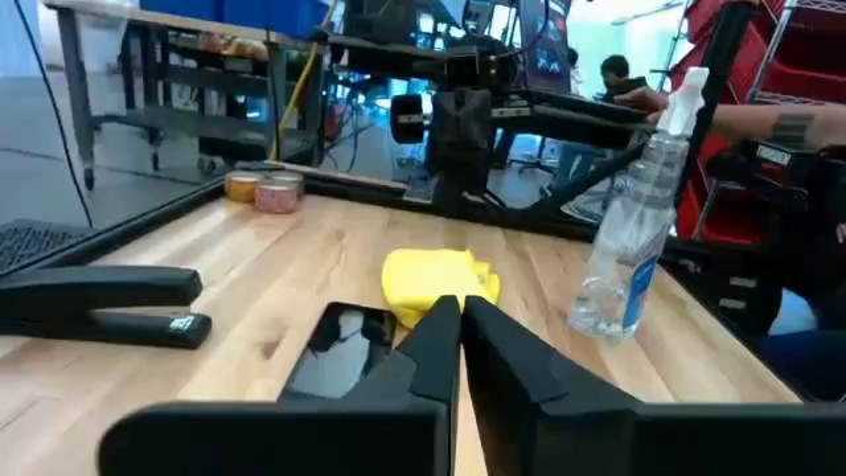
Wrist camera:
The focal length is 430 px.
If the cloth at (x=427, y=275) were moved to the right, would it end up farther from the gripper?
No

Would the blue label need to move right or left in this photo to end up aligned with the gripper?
Left

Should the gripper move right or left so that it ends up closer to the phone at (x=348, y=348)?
Left

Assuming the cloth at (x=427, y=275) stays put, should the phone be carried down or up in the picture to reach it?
Up

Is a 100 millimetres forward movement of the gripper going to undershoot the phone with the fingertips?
Yes

